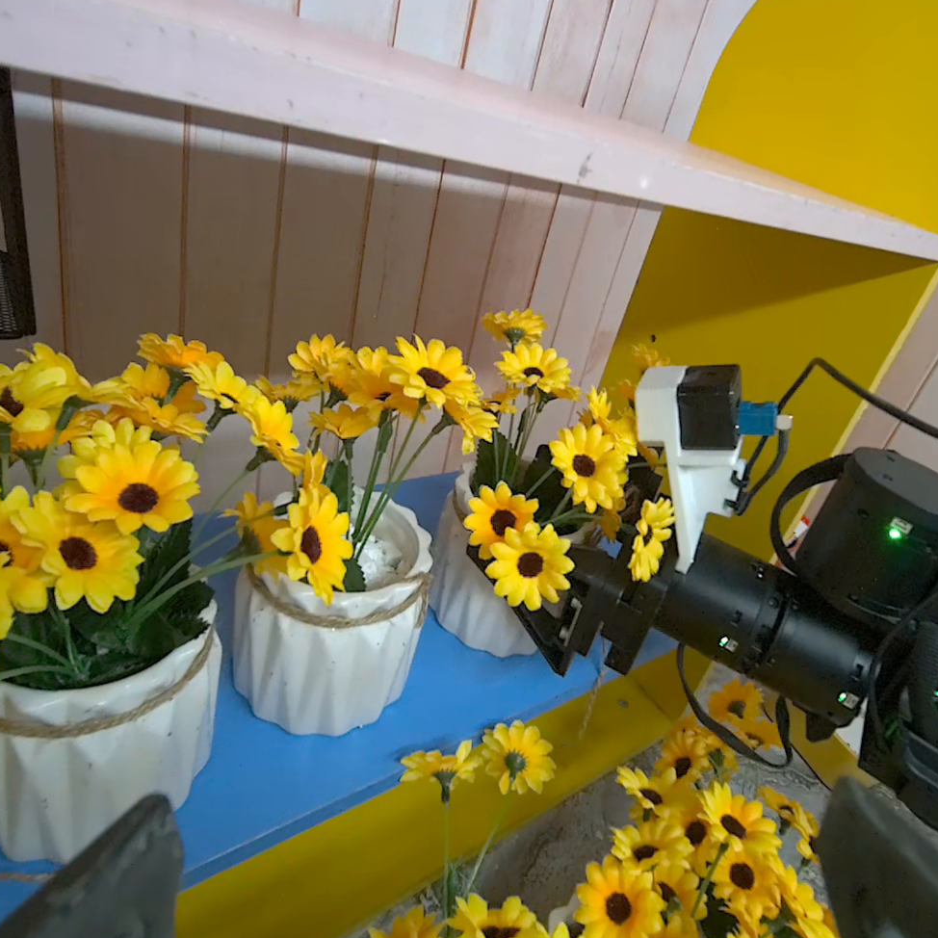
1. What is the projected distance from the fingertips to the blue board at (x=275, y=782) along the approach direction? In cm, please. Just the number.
13
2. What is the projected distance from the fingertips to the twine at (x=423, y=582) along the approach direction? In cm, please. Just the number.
18
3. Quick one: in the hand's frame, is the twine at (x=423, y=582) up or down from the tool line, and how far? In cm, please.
10 down
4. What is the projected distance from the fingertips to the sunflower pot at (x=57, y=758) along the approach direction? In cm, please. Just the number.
8
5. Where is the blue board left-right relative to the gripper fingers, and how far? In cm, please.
10 to the left
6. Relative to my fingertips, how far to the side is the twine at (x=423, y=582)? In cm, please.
4 to the left
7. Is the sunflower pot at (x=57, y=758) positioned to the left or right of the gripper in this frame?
left
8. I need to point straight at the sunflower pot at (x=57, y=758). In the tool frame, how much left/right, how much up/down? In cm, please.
14 to the left, 9 down
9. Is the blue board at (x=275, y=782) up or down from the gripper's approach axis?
down
